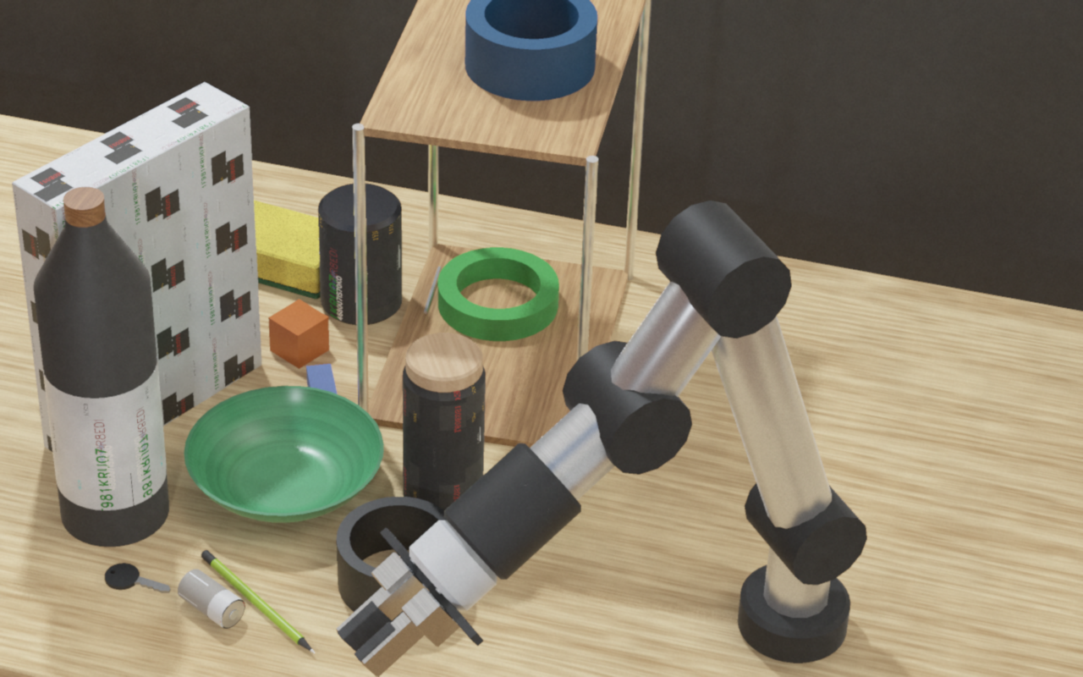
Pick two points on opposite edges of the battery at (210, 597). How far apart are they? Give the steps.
Actual span: about 5.7 cm
Endpoints: (182, 578), (240, 619)
Span in pixels = sqrt((240 - 182)^2 + (619 - 578)^2) = 71 px
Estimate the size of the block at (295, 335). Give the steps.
Actual span: about 6.2 cm
Endpoints: (270, 351), (327, 316)
Span in pixels = sqrt((327 - 270)^2 + (351 - 316)^2) = 67 px
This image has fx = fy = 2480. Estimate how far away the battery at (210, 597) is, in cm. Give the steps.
Distance from the camera = focal length * actual span / span in pixels = 2480 * 5.7 / 71 = 199.1 cm
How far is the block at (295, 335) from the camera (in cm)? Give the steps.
Distance from the camera = focal length * actual span / span in pixels = 2480 * 6.2 / 67 = 229.5 cm
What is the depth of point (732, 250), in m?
1.635
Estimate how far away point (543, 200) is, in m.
2.542
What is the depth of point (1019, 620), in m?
1.956
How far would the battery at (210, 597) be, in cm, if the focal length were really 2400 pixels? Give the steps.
Distance from the camera = focal length * actual span / span in pixels = 2400 * 5.7 / 71 = 192.7 cm
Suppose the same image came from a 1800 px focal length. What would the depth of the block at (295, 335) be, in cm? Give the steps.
Distance from the camera = focal length * actual span / span in pixels = 1800 * 6.2 / 67 = 166.6 cm
